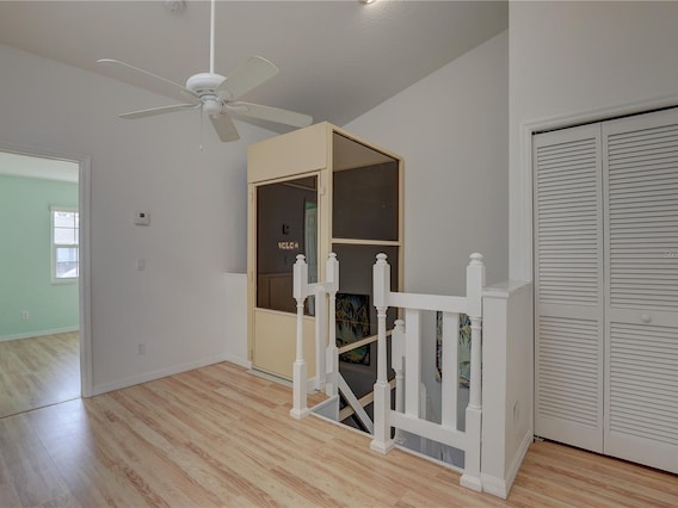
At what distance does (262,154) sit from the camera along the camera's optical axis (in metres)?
3.53

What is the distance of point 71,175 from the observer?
5087mm

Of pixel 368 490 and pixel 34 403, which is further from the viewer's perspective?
pixel 34 403

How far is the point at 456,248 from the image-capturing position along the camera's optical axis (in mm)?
3704

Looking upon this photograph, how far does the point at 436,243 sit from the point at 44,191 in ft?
19.0

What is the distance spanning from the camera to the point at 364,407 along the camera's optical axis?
139 inches

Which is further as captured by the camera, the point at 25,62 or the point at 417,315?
the point at 25,62

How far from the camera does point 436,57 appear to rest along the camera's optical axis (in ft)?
11.8

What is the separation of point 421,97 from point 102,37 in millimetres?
2997

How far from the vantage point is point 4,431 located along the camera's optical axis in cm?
237

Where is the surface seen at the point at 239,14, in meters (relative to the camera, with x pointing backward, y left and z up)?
(-2.61, 0.75, 1.79)

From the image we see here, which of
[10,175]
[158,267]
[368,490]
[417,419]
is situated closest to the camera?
[368,490]

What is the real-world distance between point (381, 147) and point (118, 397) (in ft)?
11.6

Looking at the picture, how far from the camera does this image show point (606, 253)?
2.20 meters

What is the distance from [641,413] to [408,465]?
1362 mm

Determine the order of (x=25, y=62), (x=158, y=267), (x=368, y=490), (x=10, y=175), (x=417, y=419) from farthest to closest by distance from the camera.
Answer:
(x=10, y=175) > (x=158, y=267) > (x=25, y=62) > (x=417, y=419) > (x=368, y=490)

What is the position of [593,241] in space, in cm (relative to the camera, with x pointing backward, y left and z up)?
(-223, -156, 8)

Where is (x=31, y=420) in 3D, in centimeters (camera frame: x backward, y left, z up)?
(-254, 229, -124)

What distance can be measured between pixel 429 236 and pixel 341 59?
199cm

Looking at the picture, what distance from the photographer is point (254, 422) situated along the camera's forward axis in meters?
2.56

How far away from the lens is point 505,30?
3.37m

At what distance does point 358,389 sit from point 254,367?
1.09m

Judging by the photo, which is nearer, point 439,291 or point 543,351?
point 543,351
